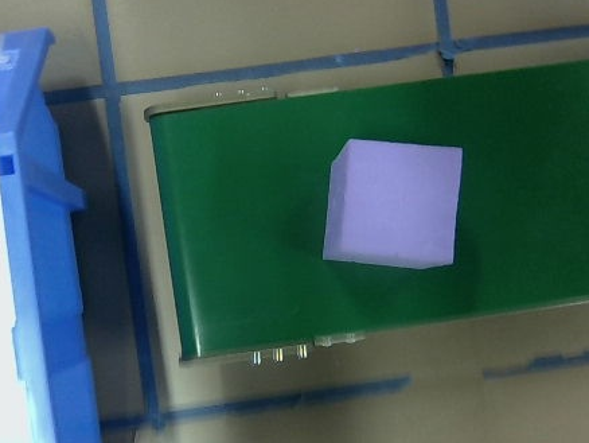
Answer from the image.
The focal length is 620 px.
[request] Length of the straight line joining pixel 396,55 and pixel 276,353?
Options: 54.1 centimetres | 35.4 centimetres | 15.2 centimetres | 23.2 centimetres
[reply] 23.2 centimetres
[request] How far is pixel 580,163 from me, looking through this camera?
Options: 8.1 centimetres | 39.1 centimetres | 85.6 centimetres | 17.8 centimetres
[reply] 39.1 centimetres
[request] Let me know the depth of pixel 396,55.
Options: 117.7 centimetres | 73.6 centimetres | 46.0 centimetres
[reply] 46.0 centimetres
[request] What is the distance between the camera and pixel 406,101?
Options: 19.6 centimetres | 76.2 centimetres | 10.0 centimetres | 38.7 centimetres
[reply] 38.7 centimetres
